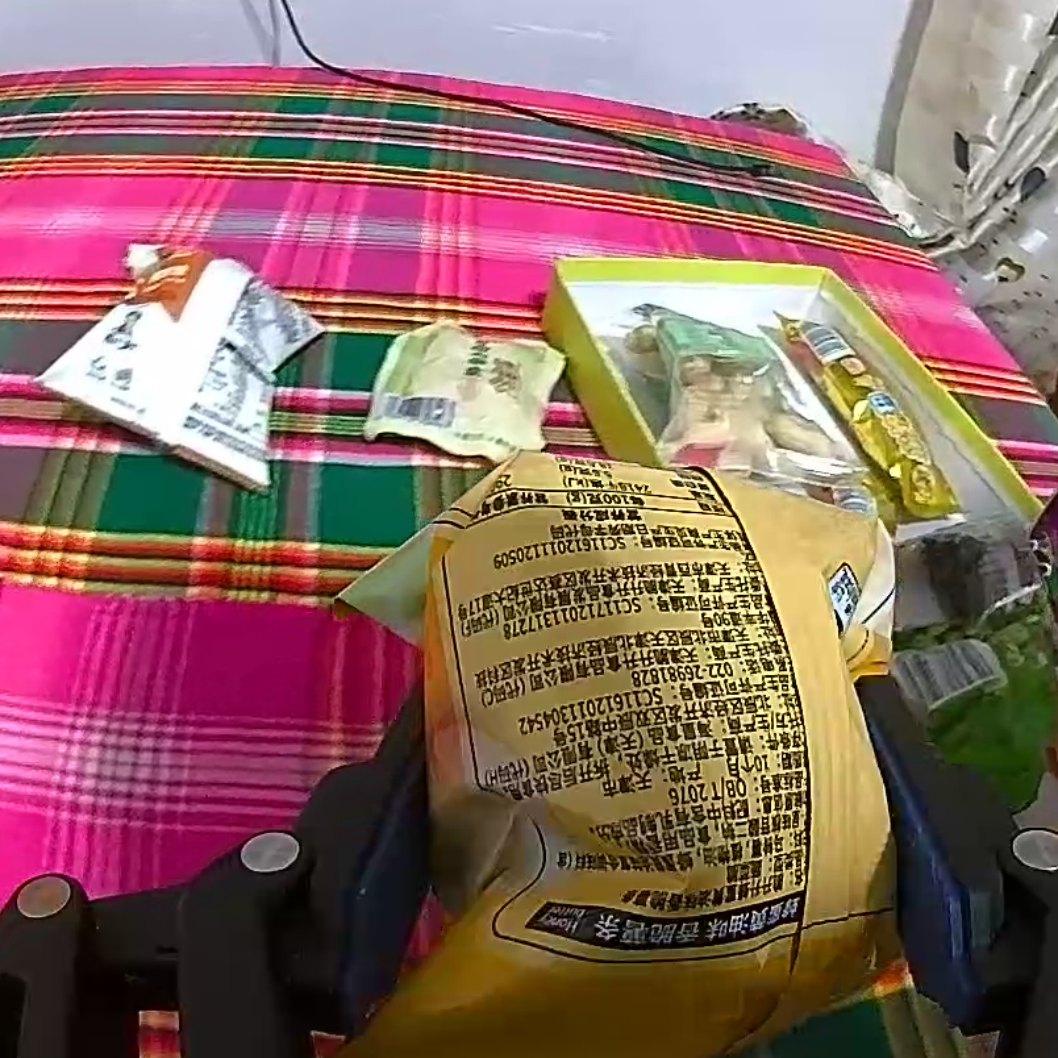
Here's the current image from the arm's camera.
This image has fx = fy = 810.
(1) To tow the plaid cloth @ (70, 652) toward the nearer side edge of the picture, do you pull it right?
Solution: no
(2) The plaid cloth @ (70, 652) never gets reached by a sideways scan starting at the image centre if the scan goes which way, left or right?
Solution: right
